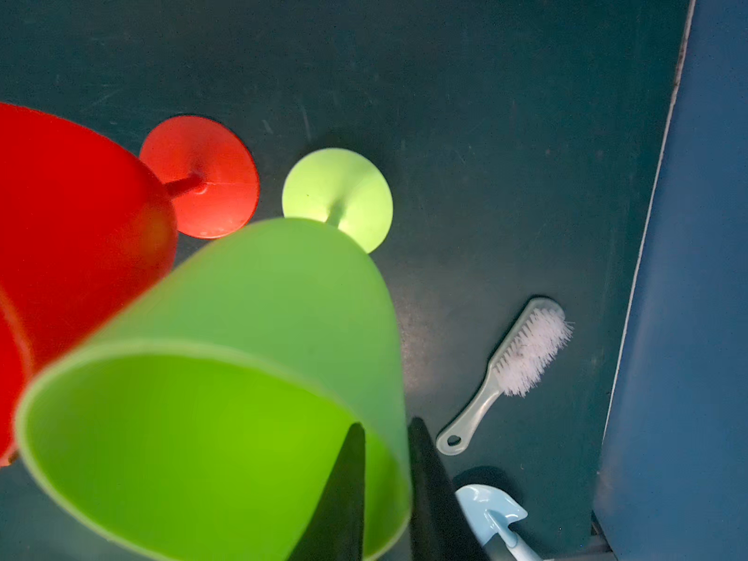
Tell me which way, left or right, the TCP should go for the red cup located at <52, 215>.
left

